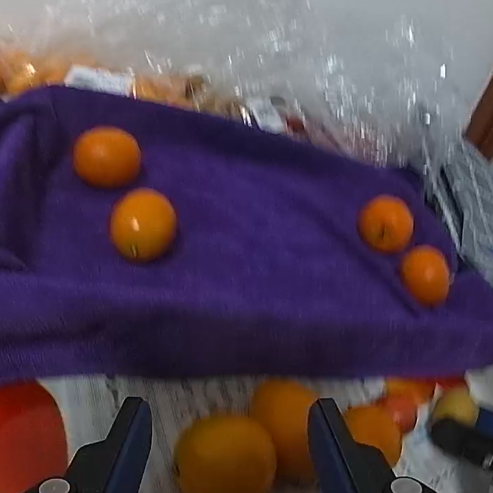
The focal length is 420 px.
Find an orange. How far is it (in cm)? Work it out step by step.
Position in the image: (143, 217)
Edge pixels: (118, 250), (167, 200)
Size in the image = √((167 - 118)² + (250 - 200)²) = 70 px
Real size ≈ 3.4 cm
Depth = focal length × real size / size in the image = 420 × 3.4 / 70 = 20.4 cm
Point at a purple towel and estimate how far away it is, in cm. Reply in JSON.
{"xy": [269, 279], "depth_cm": 23.2}
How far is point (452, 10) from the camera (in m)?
0.45
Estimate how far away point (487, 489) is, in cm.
18.2
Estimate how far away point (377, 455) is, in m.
0.09
